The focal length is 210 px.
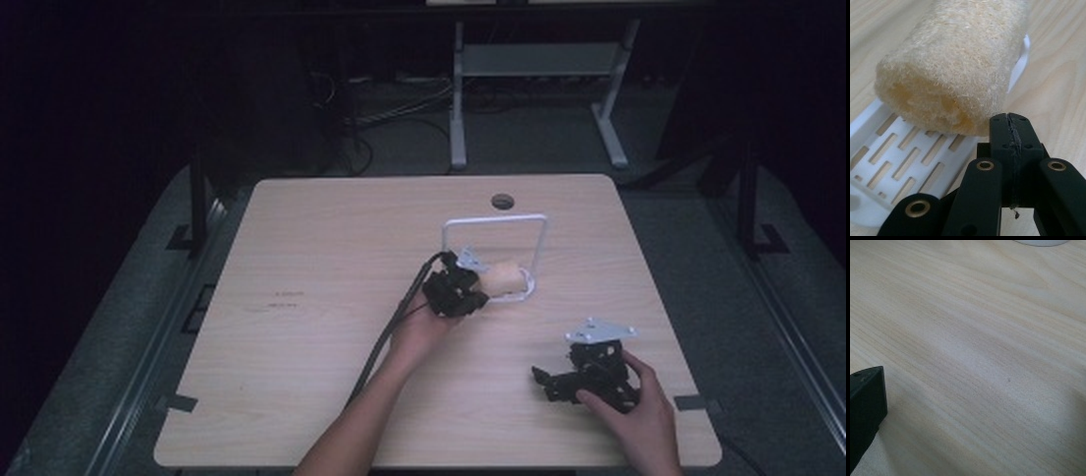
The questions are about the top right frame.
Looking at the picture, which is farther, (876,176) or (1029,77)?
(1029,77)

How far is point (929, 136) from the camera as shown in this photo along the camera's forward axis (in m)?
0.140

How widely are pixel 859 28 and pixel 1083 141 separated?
199 millimetres

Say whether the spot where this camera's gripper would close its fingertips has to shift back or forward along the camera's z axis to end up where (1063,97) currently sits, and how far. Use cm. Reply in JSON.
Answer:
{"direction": "forward", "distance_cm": 4.3}

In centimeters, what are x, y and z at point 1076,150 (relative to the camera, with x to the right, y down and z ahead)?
(7.3, 2.2, 13.7)

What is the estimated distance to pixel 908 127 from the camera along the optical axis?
0.143 metres

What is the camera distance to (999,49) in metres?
0.110

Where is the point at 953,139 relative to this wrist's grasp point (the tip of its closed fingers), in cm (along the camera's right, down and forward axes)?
(-3.0, 0.6, 2.7)

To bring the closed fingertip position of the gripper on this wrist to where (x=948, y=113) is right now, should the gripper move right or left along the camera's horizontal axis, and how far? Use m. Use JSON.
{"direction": "left", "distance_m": 0.030}

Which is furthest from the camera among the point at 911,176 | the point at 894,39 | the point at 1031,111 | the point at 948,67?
the point at 894,39

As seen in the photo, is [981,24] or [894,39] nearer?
[981,24]

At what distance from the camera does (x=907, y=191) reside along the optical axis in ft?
0.413

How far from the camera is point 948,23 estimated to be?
10.7cm

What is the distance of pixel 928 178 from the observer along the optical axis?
5.07 inches

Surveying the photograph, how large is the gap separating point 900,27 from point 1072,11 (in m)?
0.161

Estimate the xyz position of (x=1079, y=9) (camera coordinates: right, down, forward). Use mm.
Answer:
(110, -107, 199)

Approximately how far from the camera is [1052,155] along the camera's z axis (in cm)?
13.6

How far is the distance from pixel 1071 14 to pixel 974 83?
6.31 inches

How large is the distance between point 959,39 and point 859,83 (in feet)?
0.316

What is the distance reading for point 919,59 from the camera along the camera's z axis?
0.095 m

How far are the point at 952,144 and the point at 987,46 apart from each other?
2.51 inches

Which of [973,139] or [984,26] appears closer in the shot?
[984,26]

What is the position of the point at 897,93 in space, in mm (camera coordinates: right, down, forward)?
(-34, -12, 109)

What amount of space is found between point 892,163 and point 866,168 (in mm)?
15

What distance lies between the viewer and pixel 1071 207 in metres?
0.050

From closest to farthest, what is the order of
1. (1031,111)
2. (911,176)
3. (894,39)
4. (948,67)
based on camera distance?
(948,67), (911,176), (1031,111), (894,39)

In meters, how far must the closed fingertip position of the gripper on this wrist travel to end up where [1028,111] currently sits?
0.047
